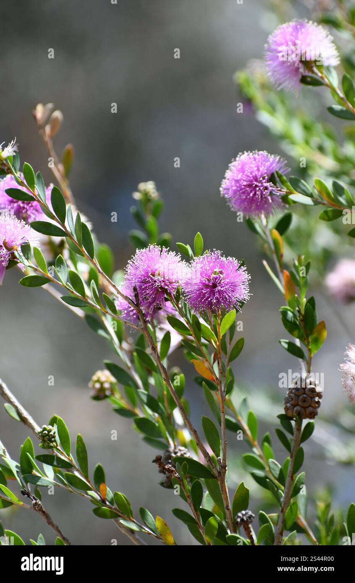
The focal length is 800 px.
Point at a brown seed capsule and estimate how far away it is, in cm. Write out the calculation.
Pixel: (303, 399)
Endpoints: (293, 417), (312, 379)
Size in pixels = √((312 - 293)² + (417 - 379)²) = 42 px
Physical size ≈ 1.7 cm
Depth = focal length × physical size / size in pixels = 800 × 1.7 / 42 = 32.4 cm
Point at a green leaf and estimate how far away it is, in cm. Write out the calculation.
Pixel: (82, 455)
Endpoints: (78, 433), (87, 478)
Size in pixels = √((87 - 78)² + (478 - 433)²) = 46 px
Physical size ≈ 1.9 cm
Depth = focal length × physical size / size in pixels = 800 × 1.9 / 46 = 33.0 cm
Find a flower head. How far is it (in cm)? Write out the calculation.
Pixel: (298, 52)
Endpoints: (269, 72), (327, 32)
Size in pixels = √((327 - 269)² + (72 - 32)²) = 70 px
Physical size ≈ 3.3 cm
Depth = focal length × physical size / size in pixels = 800 × 3.3 / 70 = 37.7 cm
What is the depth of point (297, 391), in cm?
32.5
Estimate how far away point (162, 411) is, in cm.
36.2
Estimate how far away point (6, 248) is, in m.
0.315
